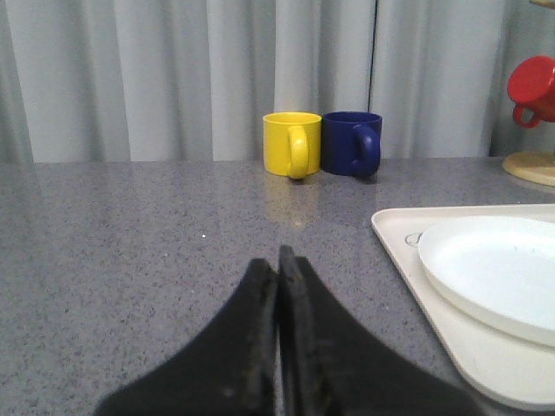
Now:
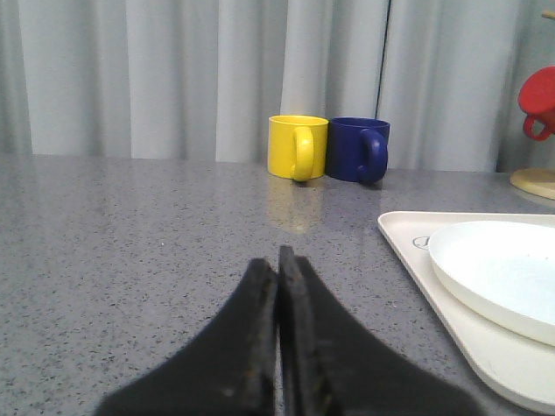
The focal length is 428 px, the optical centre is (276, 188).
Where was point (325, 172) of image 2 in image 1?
[320, 167]
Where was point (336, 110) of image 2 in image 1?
[329, 105]
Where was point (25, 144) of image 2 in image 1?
[26, 153]
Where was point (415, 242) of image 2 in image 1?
[407, 239]
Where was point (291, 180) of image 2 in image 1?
[287, 178]
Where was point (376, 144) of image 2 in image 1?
[369, 139]
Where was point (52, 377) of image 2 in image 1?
[71, 397]
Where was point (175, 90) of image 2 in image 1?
[169, 93]
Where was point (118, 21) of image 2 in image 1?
[109, 27]
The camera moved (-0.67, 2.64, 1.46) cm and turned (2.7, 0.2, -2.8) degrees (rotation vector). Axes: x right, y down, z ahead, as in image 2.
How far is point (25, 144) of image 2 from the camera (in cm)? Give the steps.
Match in image 1: (26, 153)
Lens distortion: small
Without the rotation = (26, 153) rotated by (-2.7, -0.2, 2.8) degrees = (26, 161)
Parallax in y = 161 − 144 = 17 px
Pixels from centre = 161 − 188 = -27 px
Depth = (focal length × move down − pixels from centre × move ahead) ÷ parallax = (428 × 2.64 − (-27) × 1.46) ÷ 17 = (1129.92 − (-39.42)) ÷ 17 = 1169.34 ÷ 17 = 68.8 cm
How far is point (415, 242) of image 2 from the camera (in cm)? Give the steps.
Match in image 1: (407, 239)
Lens distortion: small
Without the rotation = (407, 239) rotated by (-2.7, -0.2, 2.8) degrees = (403, 266)
Parallax in y = 266 − 242 = 24 px
Pixels from centre = 266 − 188 = 78 px
Depth = (focal length × move down − pixels from centre × move ahead) ÷ parallax = (428 × 2.64 − 78 × 1.46) ÷ 24 = (1129.92 − 113.88) ÷ 24 = 1016.04 ÷ 24 = 42.3 cm
